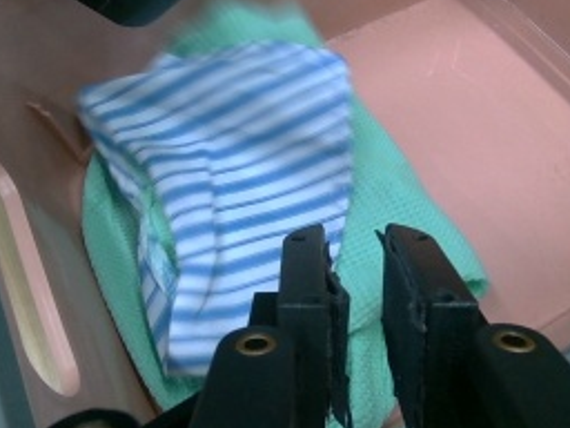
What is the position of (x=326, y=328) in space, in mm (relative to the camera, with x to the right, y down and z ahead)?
(6, 18, 73)

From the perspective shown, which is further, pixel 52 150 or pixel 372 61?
pixel 372 61

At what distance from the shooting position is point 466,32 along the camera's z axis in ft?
0.840

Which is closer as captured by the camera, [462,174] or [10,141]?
[10,141]

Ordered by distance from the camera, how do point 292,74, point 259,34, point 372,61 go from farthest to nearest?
point 372,61 > point 259,34 > point 292,74

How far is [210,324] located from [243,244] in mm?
32

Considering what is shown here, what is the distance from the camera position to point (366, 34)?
0.854ft

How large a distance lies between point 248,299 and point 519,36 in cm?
20.1

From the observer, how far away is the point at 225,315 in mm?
168

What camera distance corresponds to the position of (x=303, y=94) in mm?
182

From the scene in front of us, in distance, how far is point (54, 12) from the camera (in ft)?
0.611

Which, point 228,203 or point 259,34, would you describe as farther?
point 259,34

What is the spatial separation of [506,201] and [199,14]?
0.514 feet

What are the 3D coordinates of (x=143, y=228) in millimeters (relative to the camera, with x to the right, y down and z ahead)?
(-54, 6, 188)

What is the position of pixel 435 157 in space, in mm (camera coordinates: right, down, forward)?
(69, -26, 221)

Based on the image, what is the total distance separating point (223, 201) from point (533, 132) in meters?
0.149

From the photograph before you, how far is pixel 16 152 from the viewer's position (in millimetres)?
190

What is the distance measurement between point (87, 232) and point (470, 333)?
6.89 inches

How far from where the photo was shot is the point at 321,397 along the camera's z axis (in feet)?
0.240

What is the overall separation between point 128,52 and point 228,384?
18.5 cm

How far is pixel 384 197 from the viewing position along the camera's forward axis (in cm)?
18.4

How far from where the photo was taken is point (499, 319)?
18.4 cm

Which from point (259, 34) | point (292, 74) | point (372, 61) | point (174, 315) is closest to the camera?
point (174, 315)
